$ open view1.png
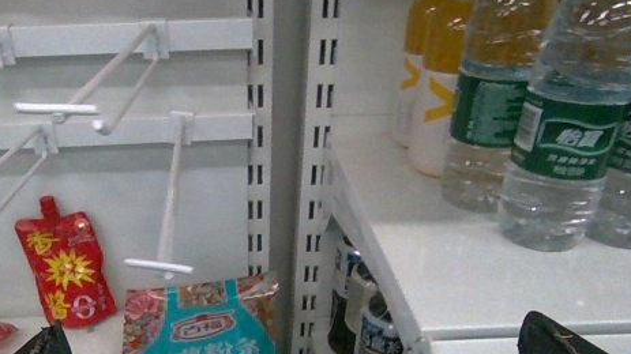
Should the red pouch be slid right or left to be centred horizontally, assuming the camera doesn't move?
Right

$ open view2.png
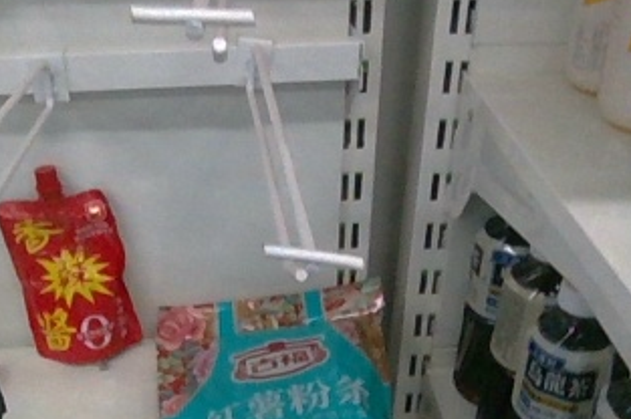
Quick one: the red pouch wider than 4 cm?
Yep

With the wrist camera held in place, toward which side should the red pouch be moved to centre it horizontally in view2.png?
Right

